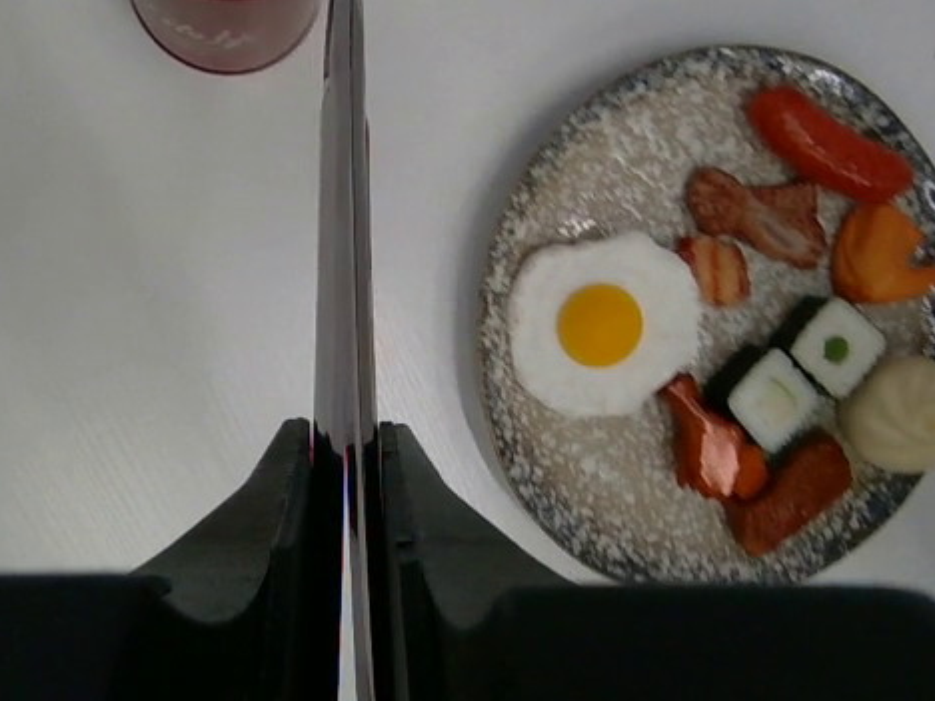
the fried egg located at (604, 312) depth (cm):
36.0
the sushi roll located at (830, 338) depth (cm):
38.0
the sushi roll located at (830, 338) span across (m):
0.047
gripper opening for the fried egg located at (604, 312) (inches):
3.6
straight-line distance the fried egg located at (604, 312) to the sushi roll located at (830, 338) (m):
0.120
